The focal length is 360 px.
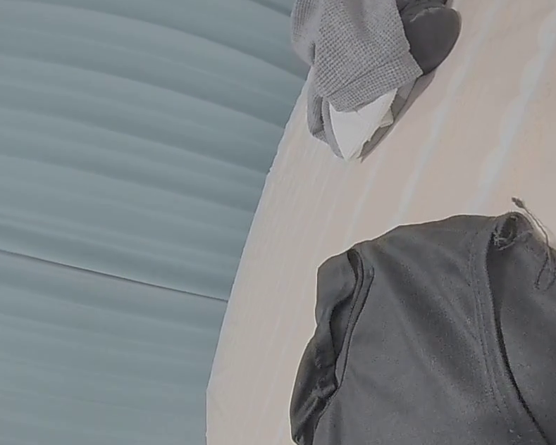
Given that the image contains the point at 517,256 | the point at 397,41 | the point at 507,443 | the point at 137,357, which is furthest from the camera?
the point at 137,357

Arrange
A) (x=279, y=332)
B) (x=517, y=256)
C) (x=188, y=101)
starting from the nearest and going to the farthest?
(x=517, y=256), (x=279, y=332), (x=188, y=101)

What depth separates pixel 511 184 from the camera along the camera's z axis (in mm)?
155

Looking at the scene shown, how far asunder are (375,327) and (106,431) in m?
2.184

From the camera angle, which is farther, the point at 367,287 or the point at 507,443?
the point at 367,287

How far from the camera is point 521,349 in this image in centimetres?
10.9

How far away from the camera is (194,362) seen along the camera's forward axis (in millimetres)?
1775

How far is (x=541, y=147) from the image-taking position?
0.470 feet

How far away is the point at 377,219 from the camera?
0.961 feet

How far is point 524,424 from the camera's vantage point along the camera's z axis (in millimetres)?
91

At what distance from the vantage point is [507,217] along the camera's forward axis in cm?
13.7

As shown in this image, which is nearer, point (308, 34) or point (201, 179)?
point (308, 34)

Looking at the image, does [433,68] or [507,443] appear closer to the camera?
[507,443]

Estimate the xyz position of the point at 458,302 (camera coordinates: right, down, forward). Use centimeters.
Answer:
(8.3, 3.5, 15.4)

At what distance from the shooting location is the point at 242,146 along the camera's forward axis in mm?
1554

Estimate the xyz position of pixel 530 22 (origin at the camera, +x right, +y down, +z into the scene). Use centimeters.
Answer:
(13.8, -13.4, 18.4)

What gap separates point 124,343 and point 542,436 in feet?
6.204

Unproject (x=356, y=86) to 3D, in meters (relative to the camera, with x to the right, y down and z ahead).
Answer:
(0.059, -0.114, 0.304)

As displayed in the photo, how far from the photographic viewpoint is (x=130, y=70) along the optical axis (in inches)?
57.39

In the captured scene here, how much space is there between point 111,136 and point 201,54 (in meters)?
0.454

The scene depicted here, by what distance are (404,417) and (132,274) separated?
1.629m

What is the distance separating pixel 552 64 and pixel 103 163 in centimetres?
161.4

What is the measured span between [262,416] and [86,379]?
65.32 inches
